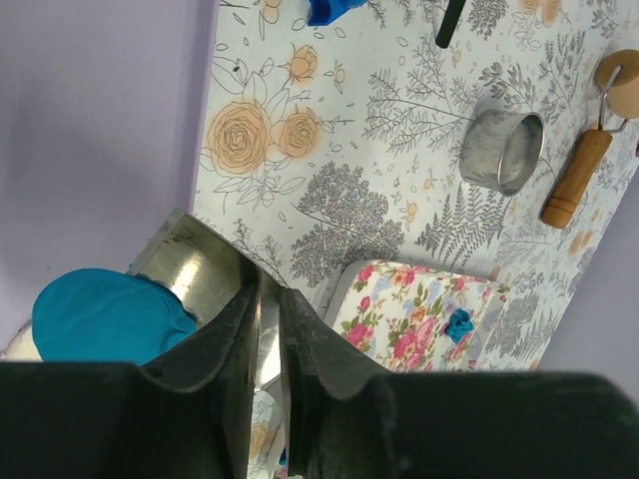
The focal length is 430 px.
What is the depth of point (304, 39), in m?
0.232
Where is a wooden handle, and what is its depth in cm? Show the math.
Position in the image: (596, 140)
Edges: (551, 224), (600, 131)
Size in pixels = √((600 - 551)² + (224 - 131)²) = 105 px
True size ≈ 11.5 cm
Depth = focal length × true size / size in pixels = 430 × 11.5 / 105 = 47.1 cm
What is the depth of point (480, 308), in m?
0.496
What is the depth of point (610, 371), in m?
0.684
